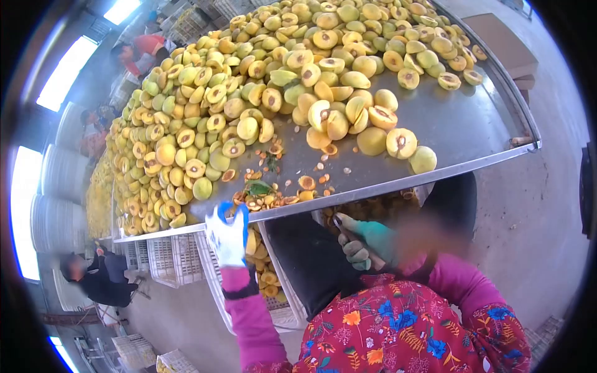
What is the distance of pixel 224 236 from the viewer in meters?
0.308

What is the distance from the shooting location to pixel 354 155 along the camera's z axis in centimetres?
44.1

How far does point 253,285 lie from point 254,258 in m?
0.494

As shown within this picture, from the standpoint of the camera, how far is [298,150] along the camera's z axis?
49.3 cm

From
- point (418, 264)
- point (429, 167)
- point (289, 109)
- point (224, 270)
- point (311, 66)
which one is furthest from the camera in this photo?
point (289, 109)

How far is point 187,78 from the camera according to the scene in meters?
0.479

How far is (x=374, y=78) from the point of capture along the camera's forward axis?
0.479 meters

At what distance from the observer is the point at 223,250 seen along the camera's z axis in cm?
30.3

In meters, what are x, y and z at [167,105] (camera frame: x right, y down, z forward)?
(-0.468, -0.292, 0.481)

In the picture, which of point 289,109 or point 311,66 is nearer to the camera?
point 311,66

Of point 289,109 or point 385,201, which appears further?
point 385,201

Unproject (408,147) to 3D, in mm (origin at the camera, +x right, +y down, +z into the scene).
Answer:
(230, -94, 369)

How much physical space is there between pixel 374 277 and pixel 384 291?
0.119m

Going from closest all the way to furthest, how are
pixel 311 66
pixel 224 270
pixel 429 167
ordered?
pixel 224 270 → pixel 429 167 → pixel 311 66

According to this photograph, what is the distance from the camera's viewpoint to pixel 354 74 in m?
0.415

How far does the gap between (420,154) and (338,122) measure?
0.195 m

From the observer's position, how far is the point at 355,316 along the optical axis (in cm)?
23.7

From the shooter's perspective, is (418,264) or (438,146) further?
(438,146)

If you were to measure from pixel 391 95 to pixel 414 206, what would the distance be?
35.0cm

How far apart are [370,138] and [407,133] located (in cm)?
9.1

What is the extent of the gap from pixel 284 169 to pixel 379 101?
1.002 ft

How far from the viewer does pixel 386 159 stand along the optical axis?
1.382 ft

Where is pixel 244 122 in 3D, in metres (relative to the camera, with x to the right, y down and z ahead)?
(-0.162, -0.186, 0.483)
